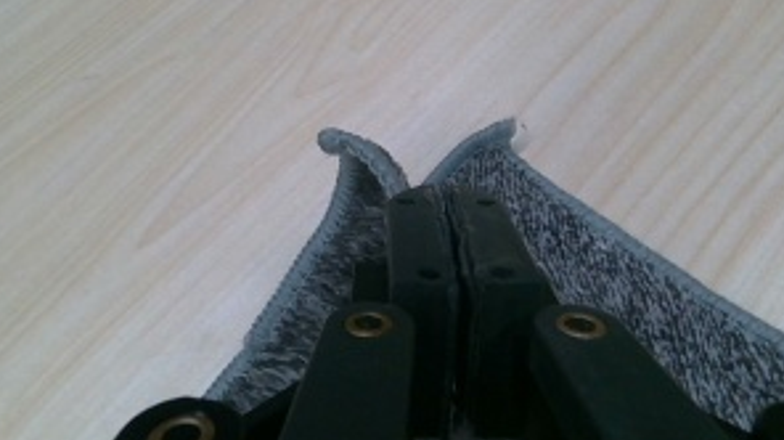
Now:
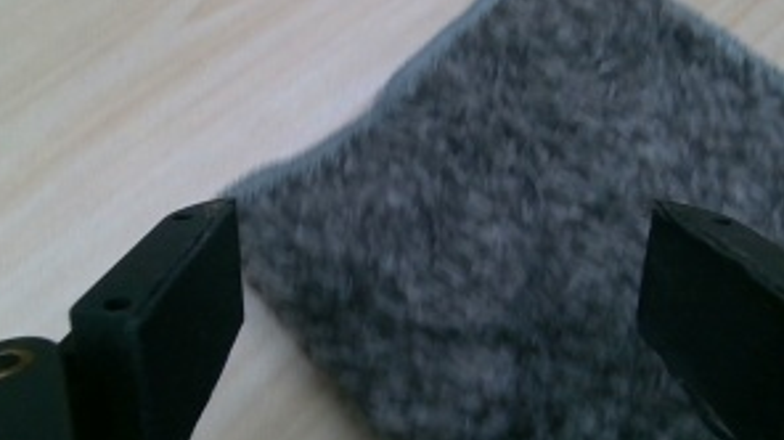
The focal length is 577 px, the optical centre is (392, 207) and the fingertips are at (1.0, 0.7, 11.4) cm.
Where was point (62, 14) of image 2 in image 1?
[36, 255]
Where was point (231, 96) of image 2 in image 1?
[180, 316]
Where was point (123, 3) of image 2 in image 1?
[85, 238]
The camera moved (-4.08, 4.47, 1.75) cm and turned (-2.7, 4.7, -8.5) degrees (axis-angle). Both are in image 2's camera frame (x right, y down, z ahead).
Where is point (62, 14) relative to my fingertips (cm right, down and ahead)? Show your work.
In image 1: (36, 255)
Lens distortion: small
Without the rotation = (36, 255) rotated by (2.7, -4.7, 8.5) degrees = (-34, 170)
Shift in y = 170 - 14 = 156 px
Pixels from centre = 170 - 207 = -37 px
Depth = (focal length * move down - pixels from centre * move ahead) / shift = (577 * 4.47 - (-37) * 1.75) / 156 = (2579.19 - (-64.75)) / 156 = 2643.94 / 156 = 16.9 cm
Right of the camera = (x - centre x) * depth / focal length = (62 - 392) * 16.9 / 577 = -9.7 cm
Down from the camera = (y - centre y) * depth / focal length = (14 - 207) * 16.9 / 577 = -5.7 cm
From the fingertips = (right, down, depth) - fingertips = (-9.7, -5.7, 16.9) - (1.0, 0.7, 11.4) = (-10.7, -6.4, 5.5) cm
Would closing now pinch that exact spot? no
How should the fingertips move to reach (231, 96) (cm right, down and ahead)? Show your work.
In image 1: (180, 316)
Lens distortion: small
Without the rotation = (180, 316) rotated by (2.7, -4.7, 8.5) degrees = (114, 255)
Shift in y = 255 - 96 = 159 px
Pixels from centre = 255 - 207 = 48 px
Depth = (focal length * move down - pixels from centre * move ahead) / shift = (577 * 4.47 - 48 * 1.75) / 159 = (2579.19 - 84) / 159 = 2495.19 / 159 = 15.7 cm
Right of the camera = (x - centre x) * depth / focal length = (231 - 392) * 15.7 / 577 = -4.4 cm
Down from the camera = (y - centre y) * depth / focal length = (96 - 207) * 15.7 / 577 = -3.0 cm
From the fingertips = (right, down, depth) - fingertips = (-4.4, -3.0, 15.7) - (1.0, 0.7, 11.4) = (-5.4, -3.7, 4.3) cm
Would closing now pinch that exact spot? no
